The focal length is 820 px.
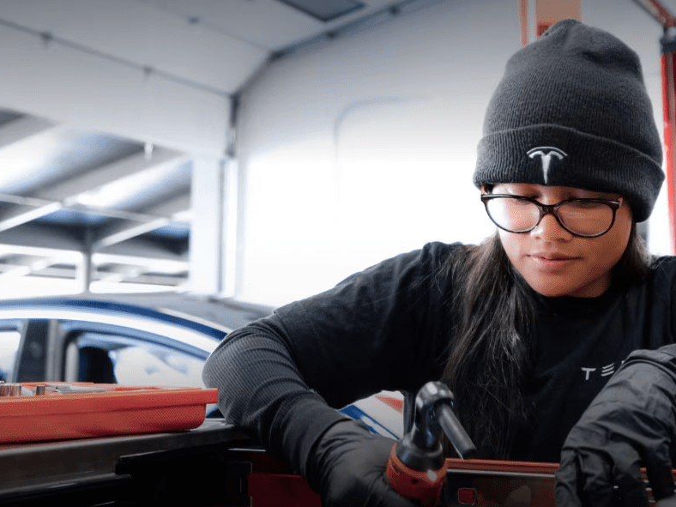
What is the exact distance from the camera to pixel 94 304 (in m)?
2.83

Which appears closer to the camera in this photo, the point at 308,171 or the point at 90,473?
the point at 90,473

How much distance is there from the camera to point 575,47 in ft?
3.98

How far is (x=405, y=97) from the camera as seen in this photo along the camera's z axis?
11.4 feet

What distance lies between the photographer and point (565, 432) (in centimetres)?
119

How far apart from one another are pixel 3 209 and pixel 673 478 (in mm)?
3660

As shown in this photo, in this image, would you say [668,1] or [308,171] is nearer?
[668,1]

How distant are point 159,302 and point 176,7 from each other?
4.90 ft

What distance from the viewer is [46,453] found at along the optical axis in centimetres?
72

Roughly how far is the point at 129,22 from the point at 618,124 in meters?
3.09

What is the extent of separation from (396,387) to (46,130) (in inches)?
114

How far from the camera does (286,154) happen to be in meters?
3.81

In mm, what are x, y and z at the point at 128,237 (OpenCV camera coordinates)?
(-1033, -82, 4053)

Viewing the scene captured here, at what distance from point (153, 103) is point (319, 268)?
115cm

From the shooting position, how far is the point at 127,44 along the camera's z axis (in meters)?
3.80

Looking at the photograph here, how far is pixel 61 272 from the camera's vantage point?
3972 mm

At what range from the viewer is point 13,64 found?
3.66m

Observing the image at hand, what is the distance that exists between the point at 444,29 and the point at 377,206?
79 cm

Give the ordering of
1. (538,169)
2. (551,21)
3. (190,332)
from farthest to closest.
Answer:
(190,332) → (551,21) → (538,169)

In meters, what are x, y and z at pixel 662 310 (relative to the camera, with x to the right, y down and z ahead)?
(0.49, 0.09, 1.23)

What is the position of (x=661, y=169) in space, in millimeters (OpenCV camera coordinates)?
(499, -130, 1251)

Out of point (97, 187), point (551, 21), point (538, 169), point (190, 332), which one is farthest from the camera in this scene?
point (97, 187)
